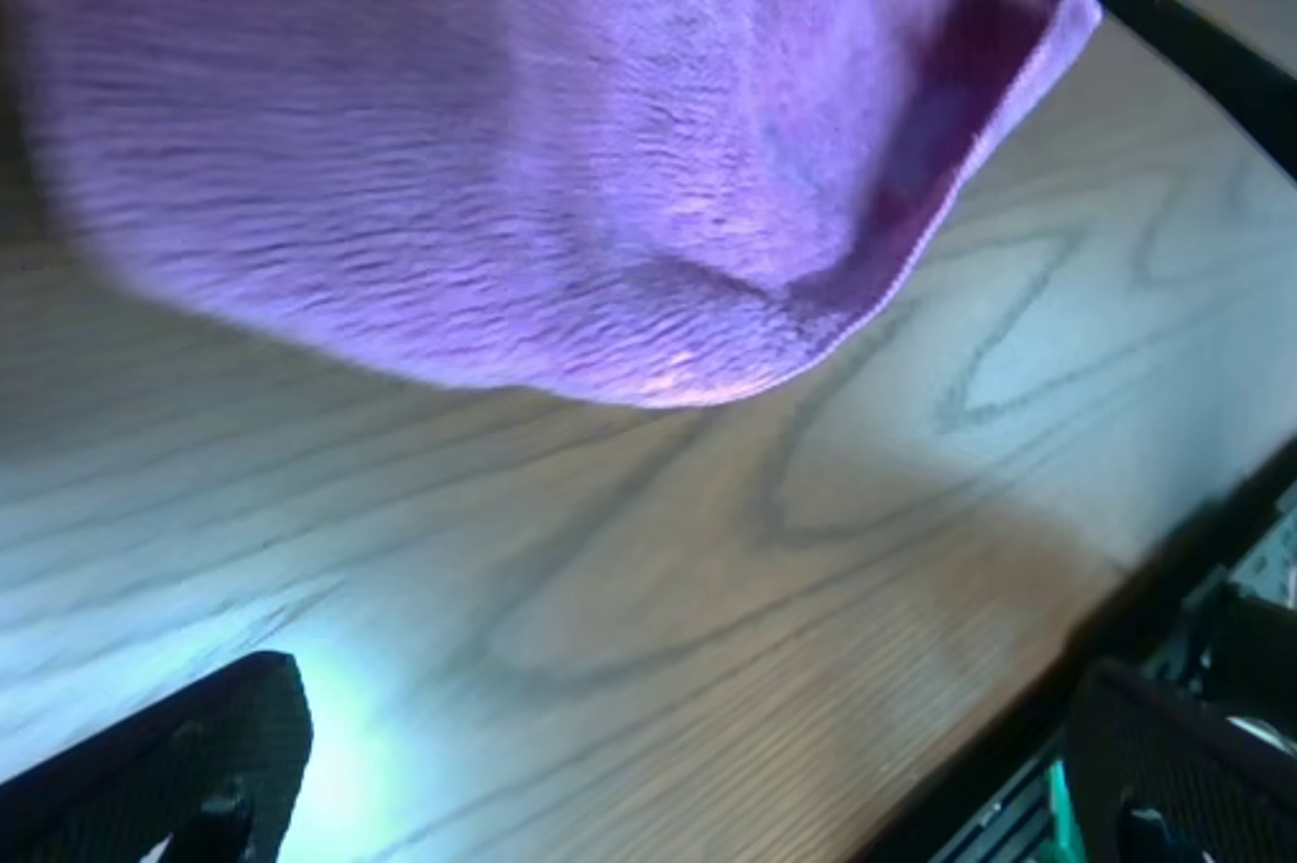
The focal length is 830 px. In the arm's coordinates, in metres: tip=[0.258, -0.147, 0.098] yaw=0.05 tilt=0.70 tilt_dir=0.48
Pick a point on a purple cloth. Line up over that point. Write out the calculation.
Purple cloth: at (565, 169)
Where the gripper would land: (370, 483)
Gap right in the image: about 0.044 m
Gap up in the image: about 0.068 m
Image right, in the arm's axes = (cos(yaw), sin(yaw)) = (cos(0.05), sin(0.05)) = (0.999, 0.050)
Image up, in the arm's axes = (-sin(yaw), cos(yaw)) = (-0.050, 0.999)
Move = gap right * image right + gap up * image up = 0.044 * (0.999, 0.050) + 0.068 * (-0.050, 0.999) = (0.041, 0.070) m
Target = tip + move = (0.258, -0.147) + (0.041, 0.070) = (0.299, -0.077) m
Length of the move = sqrt(0.041^2 + 0.070^2) = 0.081 m
Already lined up (within 0.02 m)? 0.081 >= 0.02, so no
